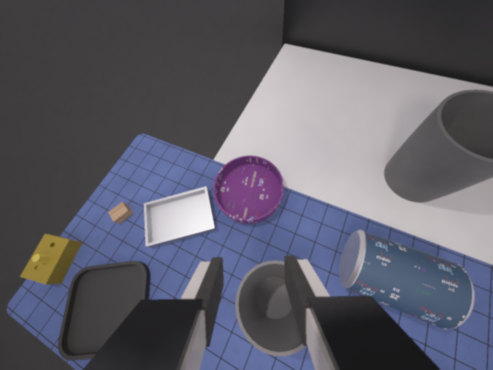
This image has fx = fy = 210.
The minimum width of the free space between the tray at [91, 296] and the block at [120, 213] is 64 mm.
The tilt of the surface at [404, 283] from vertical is 70 deg.
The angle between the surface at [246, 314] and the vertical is 8 deg.
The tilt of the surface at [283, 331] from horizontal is 82 deg.
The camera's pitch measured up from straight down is 24 deg.
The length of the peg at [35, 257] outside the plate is 16 mm.
